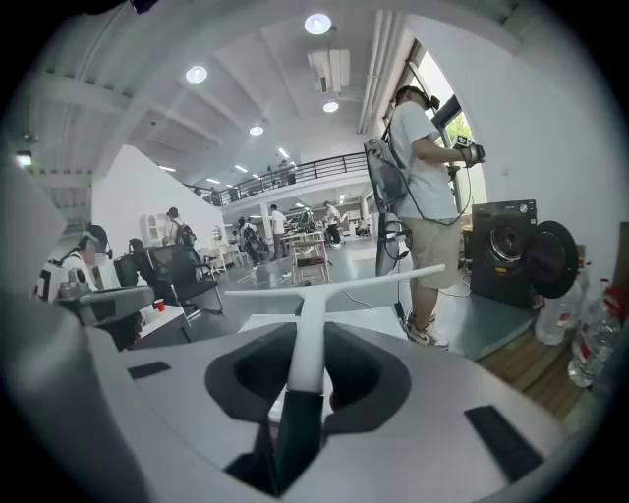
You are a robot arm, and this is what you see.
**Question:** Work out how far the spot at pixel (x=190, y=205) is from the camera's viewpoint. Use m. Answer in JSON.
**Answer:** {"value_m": 3.68}

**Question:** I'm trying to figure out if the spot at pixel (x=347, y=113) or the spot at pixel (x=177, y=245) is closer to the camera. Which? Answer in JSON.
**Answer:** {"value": "spot at pixel (x=177, y=245)"}

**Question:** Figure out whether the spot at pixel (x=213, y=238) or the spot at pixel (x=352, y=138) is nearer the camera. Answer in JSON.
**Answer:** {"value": "spot at pixel (x=213, y=238)"}

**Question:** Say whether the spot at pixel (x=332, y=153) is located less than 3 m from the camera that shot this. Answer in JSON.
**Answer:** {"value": false}

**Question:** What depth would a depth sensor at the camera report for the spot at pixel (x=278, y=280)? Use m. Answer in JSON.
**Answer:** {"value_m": 2.71}

